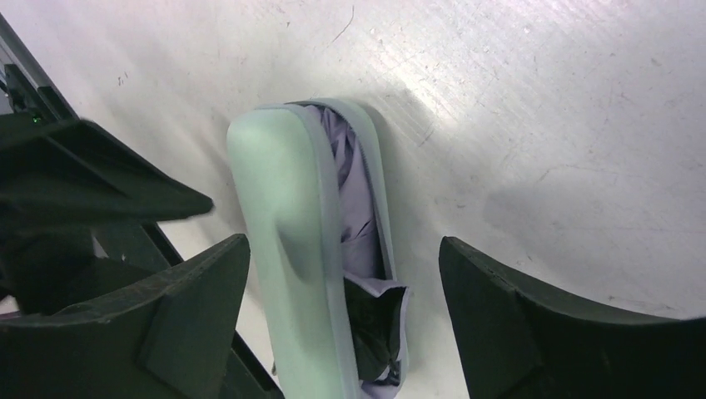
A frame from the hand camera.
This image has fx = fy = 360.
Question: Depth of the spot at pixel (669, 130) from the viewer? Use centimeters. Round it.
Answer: 12cm.

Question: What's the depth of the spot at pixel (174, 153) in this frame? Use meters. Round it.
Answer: 0.31m.

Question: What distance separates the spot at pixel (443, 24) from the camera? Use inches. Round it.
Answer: 6in.

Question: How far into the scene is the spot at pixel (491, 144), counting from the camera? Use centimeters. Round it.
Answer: 15cm.

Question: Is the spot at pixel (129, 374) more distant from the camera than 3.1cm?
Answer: Yes.

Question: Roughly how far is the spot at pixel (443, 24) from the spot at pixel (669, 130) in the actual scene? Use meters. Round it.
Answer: 0.09m.

